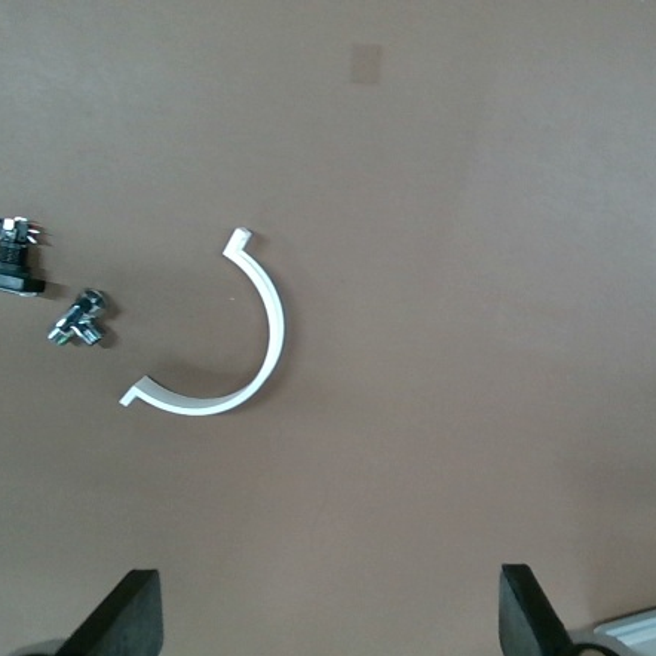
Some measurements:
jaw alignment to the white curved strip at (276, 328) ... left: 7.2 centimetres, up: 6.2 centimetres
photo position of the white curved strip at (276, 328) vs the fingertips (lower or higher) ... higher
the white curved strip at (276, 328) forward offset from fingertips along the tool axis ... 35.1 centimetres
